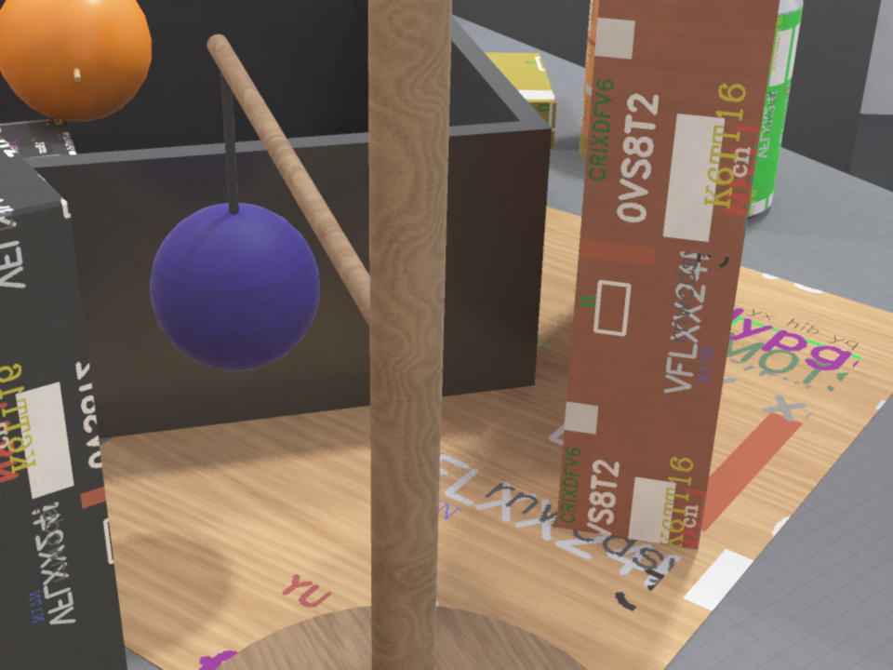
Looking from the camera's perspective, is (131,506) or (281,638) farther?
(131,506)

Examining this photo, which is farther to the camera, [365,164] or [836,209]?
[836,209]

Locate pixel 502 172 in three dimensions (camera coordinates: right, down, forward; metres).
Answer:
(0.022, -0.065, 0.537)

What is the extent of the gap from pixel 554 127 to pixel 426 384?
0.54 meters

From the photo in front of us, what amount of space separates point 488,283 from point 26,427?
0.31 meters

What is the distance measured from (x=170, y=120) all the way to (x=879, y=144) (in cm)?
293.9

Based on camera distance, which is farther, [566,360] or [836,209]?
[836,209]

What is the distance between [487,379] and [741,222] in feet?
0.59

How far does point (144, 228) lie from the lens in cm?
51.0

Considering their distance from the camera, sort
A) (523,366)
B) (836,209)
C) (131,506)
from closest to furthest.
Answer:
(131,506), (523,366), (836,209)

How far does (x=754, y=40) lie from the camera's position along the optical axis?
0.40m

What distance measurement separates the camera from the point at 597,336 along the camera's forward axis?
18.20 inches

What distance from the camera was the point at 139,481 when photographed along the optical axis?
20.68 inches

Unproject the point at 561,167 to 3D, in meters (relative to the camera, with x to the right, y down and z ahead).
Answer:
(0.069, -0.100, 0.809)

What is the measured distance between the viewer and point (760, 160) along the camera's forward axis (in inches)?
28.68

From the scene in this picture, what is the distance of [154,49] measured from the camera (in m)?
0.77

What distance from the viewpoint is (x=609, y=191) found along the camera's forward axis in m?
0.43

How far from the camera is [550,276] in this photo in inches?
26.92

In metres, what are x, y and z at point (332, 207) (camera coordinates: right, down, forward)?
(-0.044, -0.049, 0.526)

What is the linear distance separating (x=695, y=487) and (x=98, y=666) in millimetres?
246

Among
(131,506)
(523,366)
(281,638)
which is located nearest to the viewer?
(281,638)

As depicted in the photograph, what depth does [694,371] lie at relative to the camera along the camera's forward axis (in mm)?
460

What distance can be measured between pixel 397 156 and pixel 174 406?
0.29 metres
